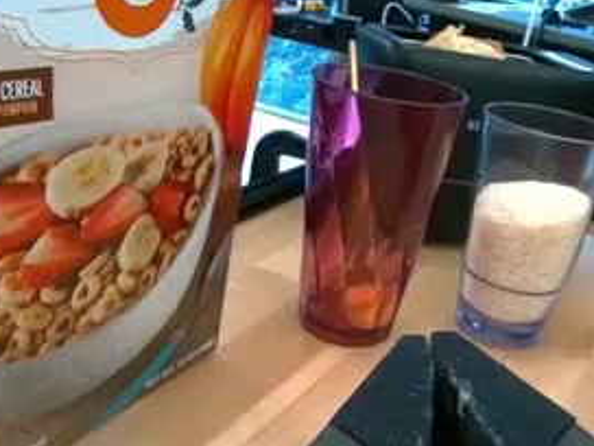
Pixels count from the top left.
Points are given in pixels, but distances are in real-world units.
A straight line from point <302, 25> to point <77, 3> would be 212.3 centimeters long.
From the lens, point <77, 3> is about 22.9 centimeters away.
From the camera's viewpoint, the farther of point <302, 25> and point <210, 171> is point <302, 25>.
